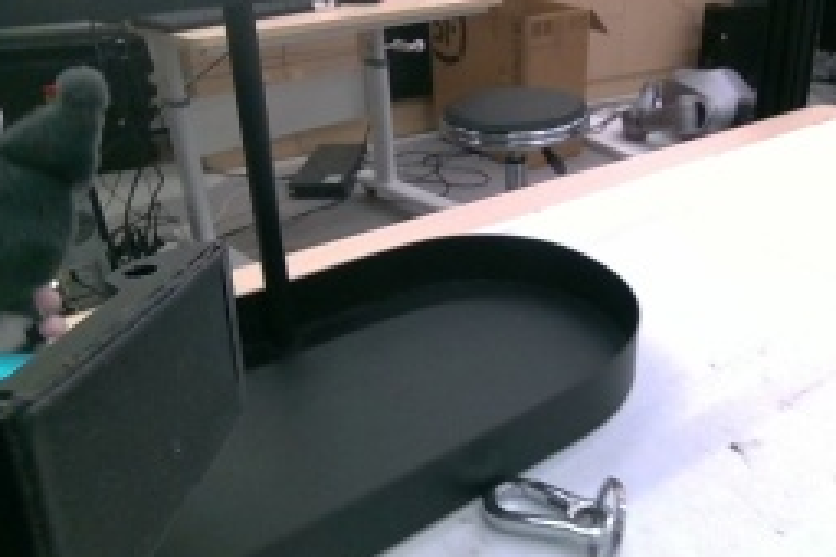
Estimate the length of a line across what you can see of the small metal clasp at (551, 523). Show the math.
Real span ≈ 4.9 cm
Opposite edges: (485, 521), (623, 526)
Apparent span = √((623 − 485)² + (526 − 521)²) = 138 px
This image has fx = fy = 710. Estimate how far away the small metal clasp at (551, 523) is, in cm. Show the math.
Distance from the camera = focal length × real span / apparent span = 710 × 4.9 / 138 = 25.2 cm
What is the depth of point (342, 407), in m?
0.315
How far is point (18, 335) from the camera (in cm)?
25.5
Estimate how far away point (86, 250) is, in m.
1.499
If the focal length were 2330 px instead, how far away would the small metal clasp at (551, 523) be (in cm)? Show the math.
Distance from the camera = focal length × real span / apparent span = 2330 × 4.9 / 138 = 82.7 cm
